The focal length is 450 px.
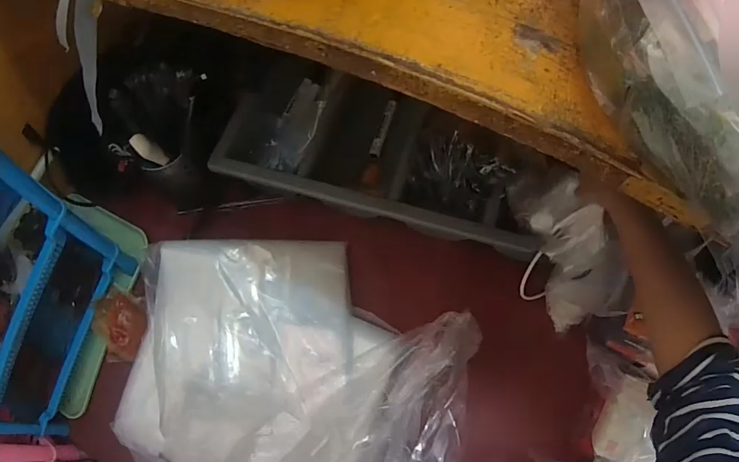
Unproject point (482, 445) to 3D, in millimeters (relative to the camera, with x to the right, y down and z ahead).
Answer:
(131, 266, 501)

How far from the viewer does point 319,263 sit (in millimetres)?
558

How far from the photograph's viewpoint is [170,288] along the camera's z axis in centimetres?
52.5

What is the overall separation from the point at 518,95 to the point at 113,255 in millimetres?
542

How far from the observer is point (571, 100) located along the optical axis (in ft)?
0.590

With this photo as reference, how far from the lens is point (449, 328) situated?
489 mm

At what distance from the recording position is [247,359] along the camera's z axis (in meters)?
0.519

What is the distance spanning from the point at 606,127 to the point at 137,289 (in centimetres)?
60.4

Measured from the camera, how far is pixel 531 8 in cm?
20.1

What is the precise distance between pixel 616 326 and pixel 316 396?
0.366 metres

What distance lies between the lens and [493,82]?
183 millimetres

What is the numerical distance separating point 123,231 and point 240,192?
18.5 cm

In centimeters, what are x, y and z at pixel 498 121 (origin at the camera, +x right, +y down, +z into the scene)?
(5.5, -4.8, 18.7)

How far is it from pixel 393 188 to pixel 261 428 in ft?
1.044

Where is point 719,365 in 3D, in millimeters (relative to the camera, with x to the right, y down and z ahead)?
(261, 103, 255)

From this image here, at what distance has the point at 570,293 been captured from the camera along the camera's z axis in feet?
1.670

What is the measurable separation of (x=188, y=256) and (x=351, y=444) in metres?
0.298

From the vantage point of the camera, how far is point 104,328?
502 mm
